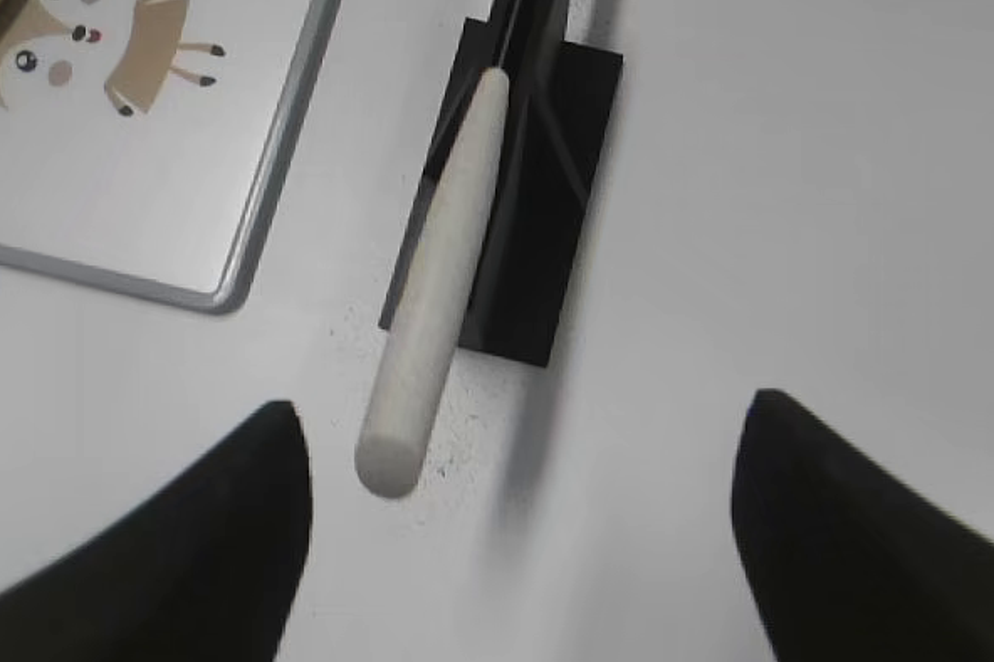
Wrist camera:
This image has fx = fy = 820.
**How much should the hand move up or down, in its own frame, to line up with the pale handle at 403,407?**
down by 4.6 centimetres

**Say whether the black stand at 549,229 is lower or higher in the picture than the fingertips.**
higher

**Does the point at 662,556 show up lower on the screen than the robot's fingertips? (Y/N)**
Y

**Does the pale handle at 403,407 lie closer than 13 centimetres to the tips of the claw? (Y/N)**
Y

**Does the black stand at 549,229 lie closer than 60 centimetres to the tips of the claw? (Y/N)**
Y

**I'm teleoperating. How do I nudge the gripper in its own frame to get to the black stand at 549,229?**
right by 1.5 centimetres, down by 5.8 centimetres, forward by 25.9 centimetres

